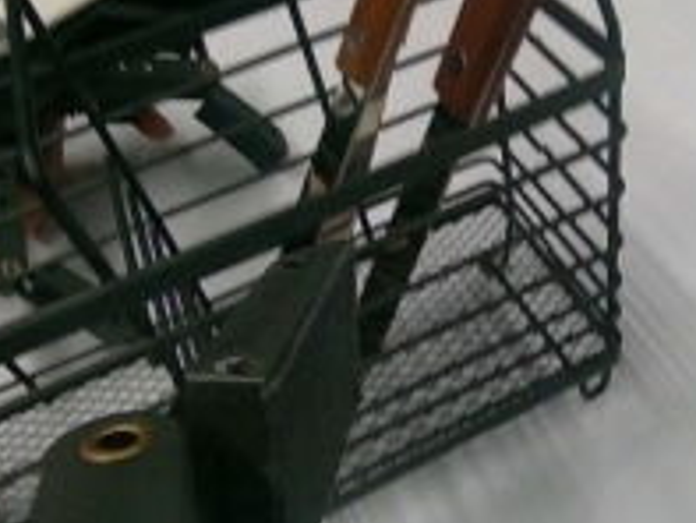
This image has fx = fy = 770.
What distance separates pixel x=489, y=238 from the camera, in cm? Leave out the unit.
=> 28.8
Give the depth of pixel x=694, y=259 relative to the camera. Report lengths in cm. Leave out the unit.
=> 25.9
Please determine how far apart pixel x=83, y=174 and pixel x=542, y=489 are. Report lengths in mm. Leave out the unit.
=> 248
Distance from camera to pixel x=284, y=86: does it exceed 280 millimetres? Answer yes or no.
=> yes
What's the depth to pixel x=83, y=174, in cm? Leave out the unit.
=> 36.4
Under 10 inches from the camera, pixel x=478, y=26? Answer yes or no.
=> yes
